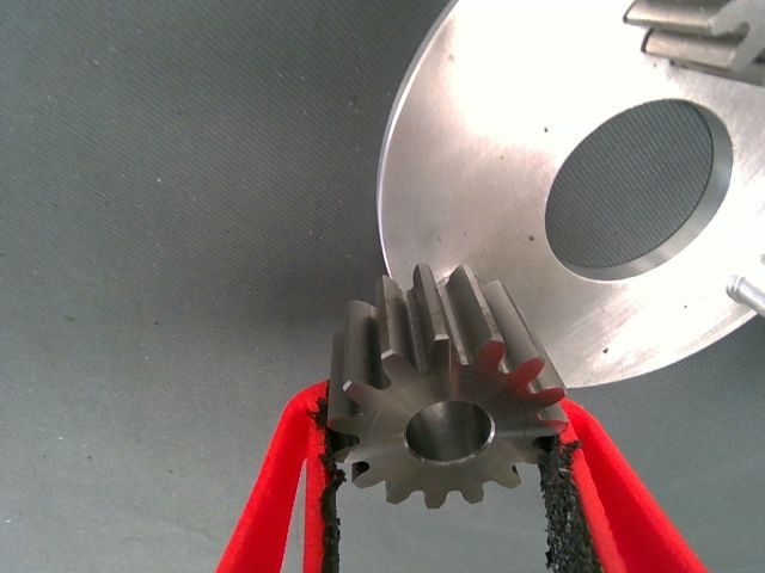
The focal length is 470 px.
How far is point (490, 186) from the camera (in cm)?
11.4
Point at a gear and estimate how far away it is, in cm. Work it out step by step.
Pixel: (445, 399)
Edges: (330, 386), (562, 386)
Apparent span = 562 − 330 = 232 px
Real span ≈ 3.9 cm
Depth = focal length × real span ÷ apparent span = 470 × 3.9 ÷ 232 = 7.9 cm
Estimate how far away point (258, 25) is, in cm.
9.7
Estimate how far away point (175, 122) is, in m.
0.105
